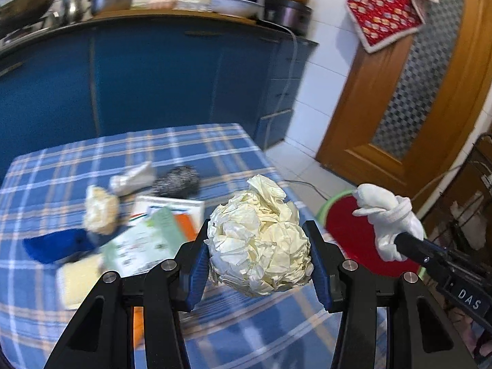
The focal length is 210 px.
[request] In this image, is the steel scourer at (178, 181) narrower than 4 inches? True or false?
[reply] true
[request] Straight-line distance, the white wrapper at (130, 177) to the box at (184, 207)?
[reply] about 3.5 inches
